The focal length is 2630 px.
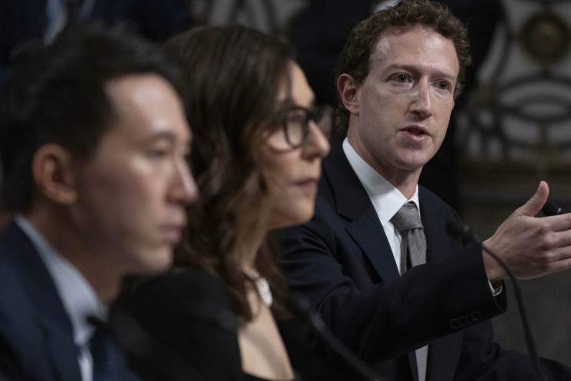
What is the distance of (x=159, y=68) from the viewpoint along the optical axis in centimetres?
350

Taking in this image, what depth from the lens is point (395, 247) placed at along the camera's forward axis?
18.7 ft

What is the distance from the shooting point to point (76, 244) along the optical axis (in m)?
3.33

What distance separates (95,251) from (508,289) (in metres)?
5.47

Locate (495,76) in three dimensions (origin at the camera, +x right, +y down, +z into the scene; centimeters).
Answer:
(89, -48, 1124)

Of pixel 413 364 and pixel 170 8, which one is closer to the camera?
pixel 413 364

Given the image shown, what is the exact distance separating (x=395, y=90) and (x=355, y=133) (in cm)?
16

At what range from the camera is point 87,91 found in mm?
3327

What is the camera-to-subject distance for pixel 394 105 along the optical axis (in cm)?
581

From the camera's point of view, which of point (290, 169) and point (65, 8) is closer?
point (290, 169)

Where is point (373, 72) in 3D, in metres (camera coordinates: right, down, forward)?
(0.20, -0.26, 5.91)

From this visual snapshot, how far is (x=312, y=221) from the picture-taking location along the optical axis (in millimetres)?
5477

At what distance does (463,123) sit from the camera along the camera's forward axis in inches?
443

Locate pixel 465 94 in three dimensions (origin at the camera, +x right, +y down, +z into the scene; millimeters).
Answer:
(689, -367, 10077)

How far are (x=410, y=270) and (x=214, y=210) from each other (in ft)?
3.42

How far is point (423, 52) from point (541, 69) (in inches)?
217

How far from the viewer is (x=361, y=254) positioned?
5.52m

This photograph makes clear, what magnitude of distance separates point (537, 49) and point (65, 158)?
8.06 meters

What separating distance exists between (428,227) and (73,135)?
8.41 ft

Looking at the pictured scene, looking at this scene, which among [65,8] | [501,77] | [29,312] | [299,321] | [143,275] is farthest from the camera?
[501,77]

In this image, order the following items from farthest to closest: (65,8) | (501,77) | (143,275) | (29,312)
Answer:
(501,77), (65,8), (143,275), (29,312)

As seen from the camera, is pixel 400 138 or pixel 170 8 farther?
pixel 170 8

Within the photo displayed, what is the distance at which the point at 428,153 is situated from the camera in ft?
19.0
